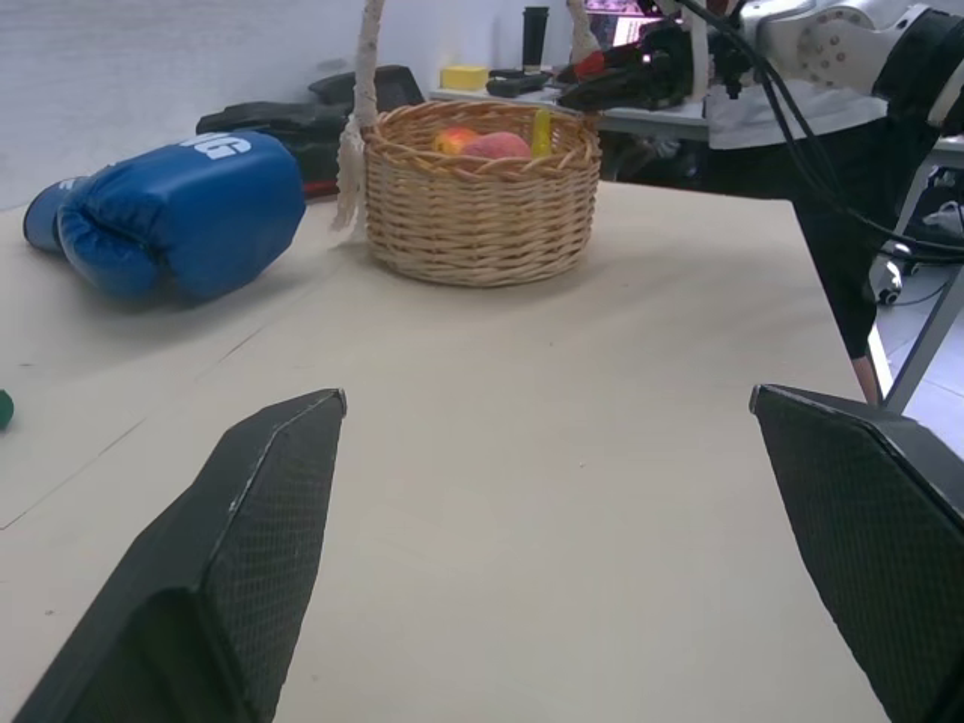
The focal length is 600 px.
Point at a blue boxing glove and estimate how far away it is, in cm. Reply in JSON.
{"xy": [173, 210], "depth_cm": 38.0}
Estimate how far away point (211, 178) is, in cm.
39.5
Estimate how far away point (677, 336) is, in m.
0.412
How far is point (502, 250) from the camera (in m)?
0.444
